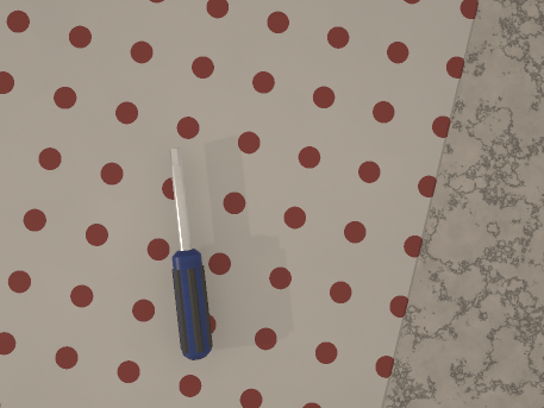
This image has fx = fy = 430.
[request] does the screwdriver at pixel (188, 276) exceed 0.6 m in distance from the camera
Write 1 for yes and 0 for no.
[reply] 0
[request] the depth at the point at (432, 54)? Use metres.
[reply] roughly 0.258 m
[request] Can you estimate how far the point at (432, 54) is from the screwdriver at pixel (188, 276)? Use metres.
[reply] roughly 0.196 m
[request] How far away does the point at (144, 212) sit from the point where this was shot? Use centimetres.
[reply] roughly 25.6 cm
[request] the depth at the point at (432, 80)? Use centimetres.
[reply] roughly 25.8 cm
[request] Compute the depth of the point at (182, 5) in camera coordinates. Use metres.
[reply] roughly 0.258 m
